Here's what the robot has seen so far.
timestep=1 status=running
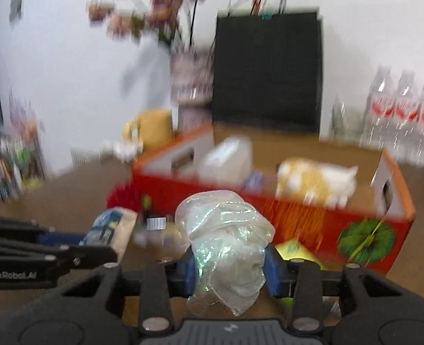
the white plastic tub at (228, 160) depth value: 340 millimeters
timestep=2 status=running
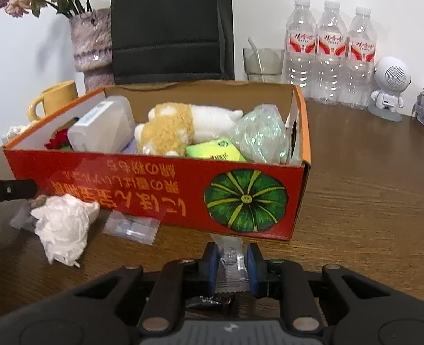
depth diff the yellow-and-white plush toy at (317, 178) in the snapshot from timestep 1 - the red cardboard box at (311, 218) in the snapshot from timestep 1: 68 millimeters
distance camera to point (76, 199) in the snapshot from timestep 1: 404 millimeters
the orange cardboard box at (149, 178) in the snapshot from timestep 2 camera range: 188 millimeters
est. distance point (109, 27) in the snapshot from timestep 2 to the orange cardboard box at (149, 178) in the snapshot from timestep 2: 516 millimeters
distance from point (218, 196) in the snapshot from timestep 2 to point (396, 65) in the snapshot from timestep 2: 471 millimeters
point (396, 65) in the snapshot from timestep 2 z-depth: 379 millimeters
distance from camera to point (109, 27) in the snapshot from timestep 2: 505 millimeters
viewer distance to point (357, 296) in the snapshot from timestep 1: 61 millimeters
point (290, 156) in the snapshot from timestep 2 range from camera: 246 millimeters
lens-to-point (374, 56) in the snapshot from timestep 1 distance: 477 millimeters
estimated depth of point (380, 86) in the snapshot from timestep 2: 429 millimeters
